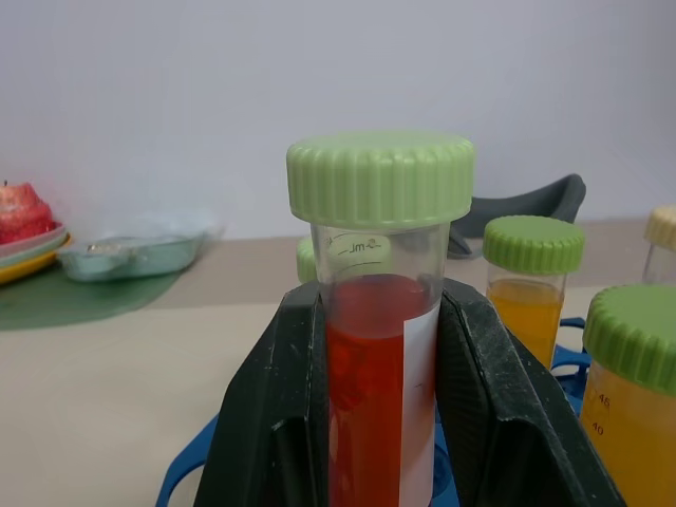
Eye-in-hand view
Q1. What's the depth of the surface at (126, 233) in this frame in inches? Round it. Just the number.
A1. 21

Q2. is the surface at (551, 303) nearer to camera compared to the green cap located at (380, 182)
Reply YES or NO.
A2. NO

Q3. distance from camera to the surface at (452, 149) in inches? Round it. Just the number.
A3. 3

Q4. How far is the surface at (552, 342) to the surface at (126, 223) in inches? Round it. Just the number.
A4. 21

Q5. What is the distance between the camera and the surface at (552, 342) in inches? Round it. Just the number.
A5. 6

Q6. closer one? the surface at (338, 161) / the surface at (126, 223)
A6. surface at (338, 161)

